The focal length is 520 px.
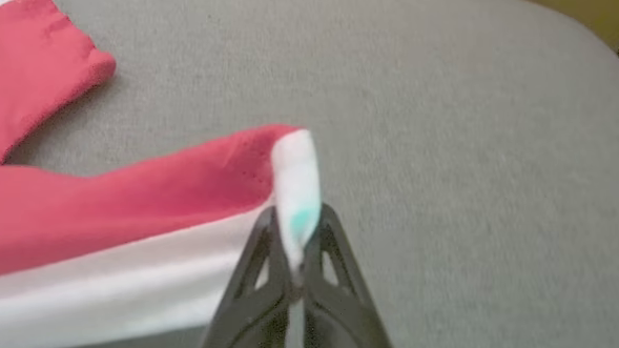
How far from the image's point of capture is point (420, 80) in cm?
34.3

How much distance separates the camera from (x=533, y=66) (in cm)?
37.4

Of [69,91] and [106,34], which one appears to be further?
[106,34]

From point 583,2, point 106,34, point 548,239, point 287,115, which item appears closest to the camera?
point 548,239

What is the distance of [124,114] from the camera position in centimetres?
29.6

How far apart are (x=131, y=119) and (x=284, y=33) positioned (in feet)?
0.42

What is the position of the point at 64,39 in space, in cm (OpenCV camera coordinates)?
(-15.4, -8.4, 32.1)

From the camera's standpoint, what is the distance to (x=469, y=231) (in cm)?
26.9

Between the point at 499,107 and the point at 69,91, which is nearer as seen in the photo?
the point at 69,91

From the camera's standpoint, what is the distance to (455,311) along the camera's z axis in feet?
0.79

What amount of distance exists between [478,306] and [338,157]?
10.6 centimetres

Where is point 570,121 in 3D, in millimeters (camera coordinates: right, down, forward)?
(166, -33, 337)

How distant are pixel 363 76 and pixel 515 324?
175mm

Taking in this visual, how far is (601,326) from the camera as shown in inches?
9.70

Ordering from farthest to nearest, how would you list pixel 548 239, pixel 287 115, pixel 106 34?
pixel 106 34
pixel 287 115
pixel 548 239

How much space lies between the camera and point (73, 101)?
30.0cm

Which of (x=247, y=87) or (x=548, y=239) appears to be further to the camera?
(x=247, y=87)

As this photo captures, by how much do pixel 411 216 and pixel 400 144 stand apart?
0.162 feet

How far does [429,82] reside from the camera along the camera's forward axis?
0.34m

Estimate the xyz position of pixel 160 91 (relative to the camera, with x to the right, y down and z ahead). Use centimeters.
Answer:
(-9.0, -4.9, 31.0)

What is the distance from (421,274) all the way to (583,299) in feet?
0.26

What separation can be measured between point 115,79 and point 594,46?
0.35m

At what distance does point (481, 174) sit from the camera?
296 mm
